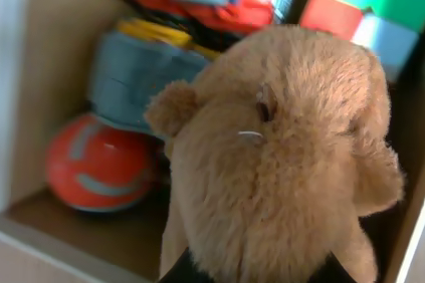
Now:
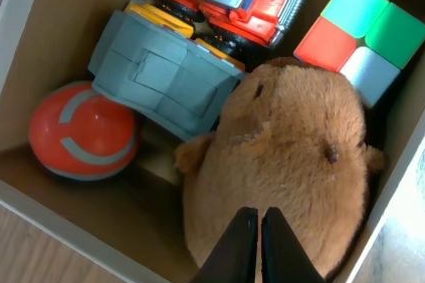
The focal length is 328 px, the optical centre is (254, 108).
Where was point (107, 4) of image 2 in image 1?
[97, 29]
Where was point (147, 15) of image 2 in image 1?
[136, 32]
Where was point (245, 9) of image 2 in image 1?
[234, 3]
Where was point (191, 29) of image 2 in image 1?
[187, 37]
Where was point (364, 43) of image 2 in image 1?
[371, 12]
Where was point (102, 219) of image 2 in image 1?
[131, 249]
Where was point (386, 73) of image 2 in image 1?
[402, 42]
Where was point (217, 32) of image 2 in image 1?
[213, 34]
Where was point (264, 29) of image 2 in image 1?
[260, 20]
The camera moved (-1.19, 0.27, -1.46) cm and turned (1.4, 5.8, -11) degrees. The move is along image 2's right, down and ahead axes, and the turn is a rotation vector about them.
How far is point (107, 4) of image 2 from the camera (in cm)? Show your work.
Same point in image 1: (97, 29)
Lens distortion: small
Corrected for the turn = (97, 29) rotated by (-1.4, -5.8, 11) degrees = (74, 0)
Shift in x = 74 - 107 = -33 px
Pixels from centre = 74 - 254 = -180 px
Depth = (focal length × move right - pixels from centre × move ahead) / shift = (328 × (-1.19) - (-180) × (-1.46)) / (-33) = (-390.32 - 262.8) / (-33) = -653.12 / (-33) = 19.8 cm
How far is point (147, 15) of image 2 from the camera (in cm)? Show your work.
Same point in image 1: (136, 32)
Lens distortion: small
Corrected for the turn = (136, 32) rotated by (-1.4, -5.8, 11) degrees = (115, 12)
Shift in x = 115 - 147 = -32 px
Pixels from centre = 115 - 254 = -139 px
Depth = (focal length × move right - pixels from centre × move ahead) / shift = (328 × (-1.19) - (-139) × (-1.46)) / (-32) = (-390.32 - 202.94) / (-32) = -593.26 / (-32) = 18.5 cm
